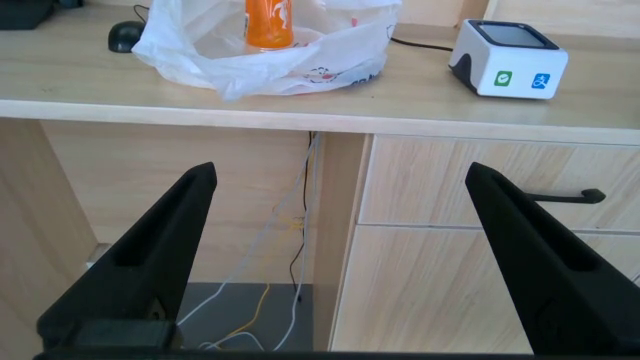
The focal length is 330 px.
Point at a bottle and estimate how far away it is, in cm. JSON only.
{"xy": [270, 16], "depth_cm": 42.6}
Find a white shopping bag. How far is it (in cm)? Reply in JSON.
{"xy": [287, 70], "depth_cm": 30.3}
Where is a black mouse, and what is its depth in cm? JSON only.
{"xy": [125, 33], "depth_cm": 45.6}
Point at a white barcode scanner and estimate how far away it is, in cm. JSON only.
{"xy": [507, 63], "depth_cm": 37.6}
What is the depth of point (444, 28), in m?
0.723
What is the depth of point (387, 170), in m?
0.376
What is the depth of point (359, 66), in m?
0.389
